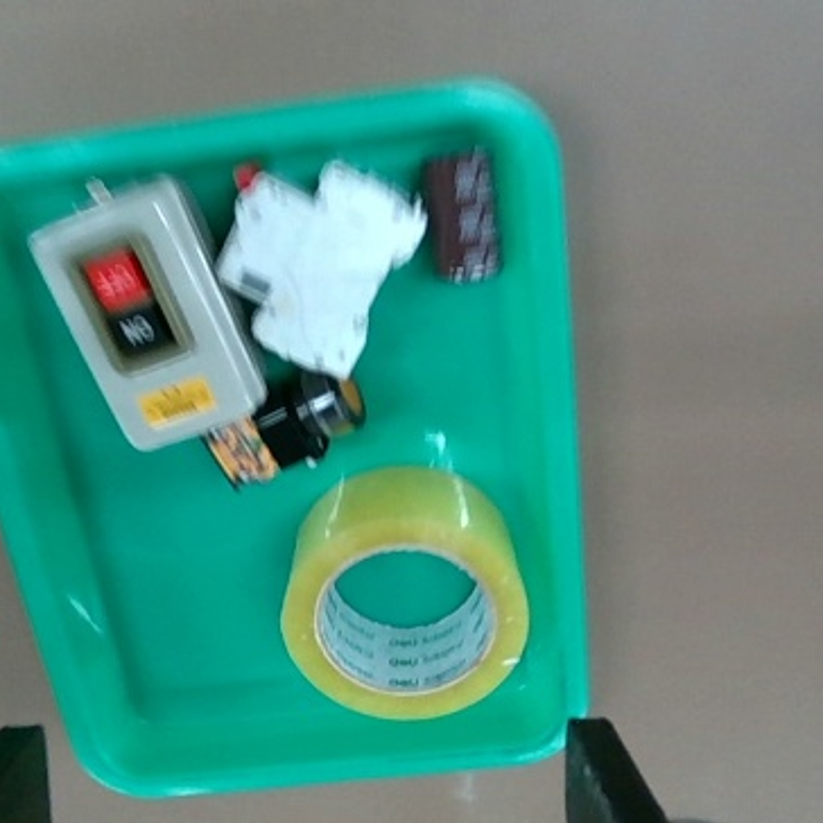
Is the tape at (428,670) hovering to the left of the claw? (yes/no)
No.
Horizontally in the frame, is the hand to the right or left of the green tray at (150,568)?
right
